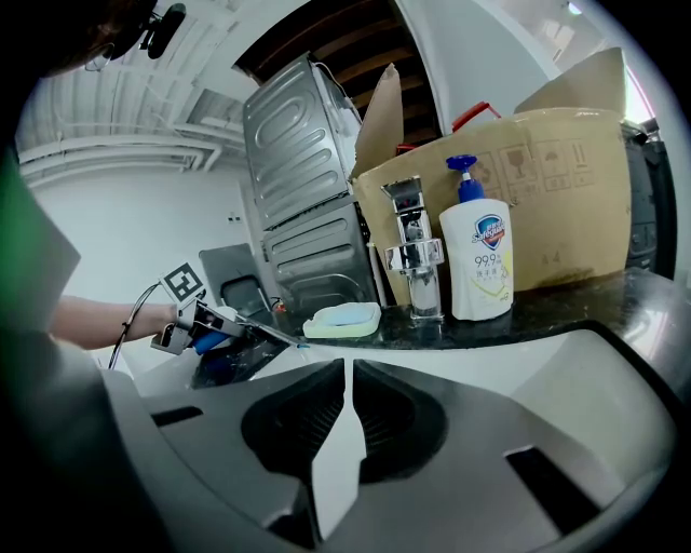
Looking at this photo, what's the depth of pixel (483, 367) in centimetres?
12.2

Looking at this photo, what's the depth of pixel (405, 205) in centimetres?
19.1

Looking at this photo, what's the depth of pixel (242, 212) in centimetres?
203.0

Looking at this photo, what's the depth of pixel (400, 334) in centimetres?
20.9

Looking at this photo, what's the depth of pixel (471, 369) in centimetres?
12.7

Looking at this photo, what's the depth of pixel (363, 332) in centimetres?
22.4

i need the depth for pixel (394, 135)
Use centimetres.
38.5

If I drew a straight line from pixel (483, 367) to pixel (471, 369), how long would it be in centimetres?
1.3

